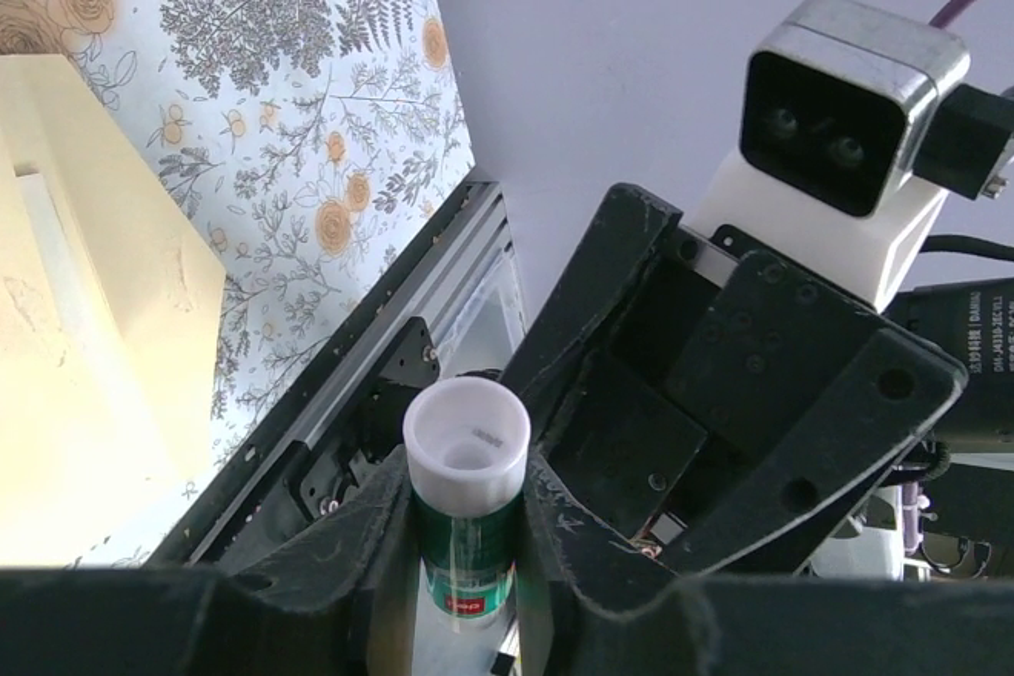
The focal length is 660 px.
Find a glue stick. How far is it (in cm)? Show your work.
Position in the image: (466, 429)
Edge pixels: (418, 508), (520, 493)
Size in pixels = √((520 - 418)² + (508 - 493)²) = 103 px
Physical size ≈ 1.7 cm
Depth = focal length × physical size / size in pixels = 660 × 1.7 / 103 = 10.9 cm
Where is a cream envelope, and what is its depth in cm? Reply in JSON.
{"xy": [23, 275], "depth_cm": 28.7}
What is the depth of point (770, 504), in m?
0.16
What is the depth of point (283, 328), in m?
0.44
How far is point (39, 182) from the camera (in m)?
0.29
